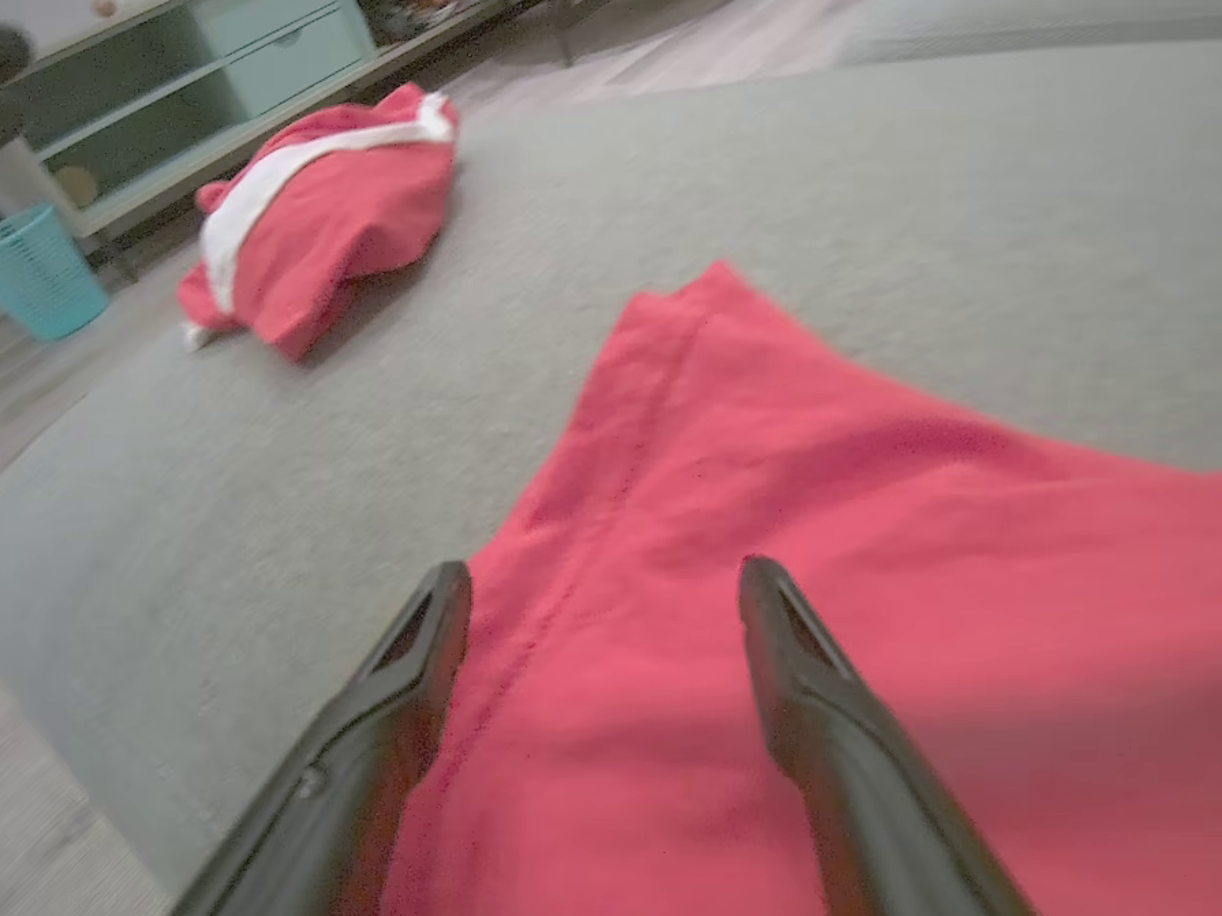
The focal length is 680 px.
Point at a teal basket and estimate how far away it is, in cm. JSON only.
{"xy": [32, 269], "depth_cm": 144.9}
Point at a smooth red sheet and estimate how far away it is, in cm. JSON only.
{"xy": [945, 520], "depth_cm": 11.6}
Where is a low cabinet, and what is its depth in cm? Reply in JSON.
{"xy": [195, 70], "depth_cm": 168.5}
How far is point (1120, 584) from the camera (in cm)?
10.6
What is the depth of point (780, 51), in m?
1.549
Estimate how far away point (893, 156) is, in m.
0.246
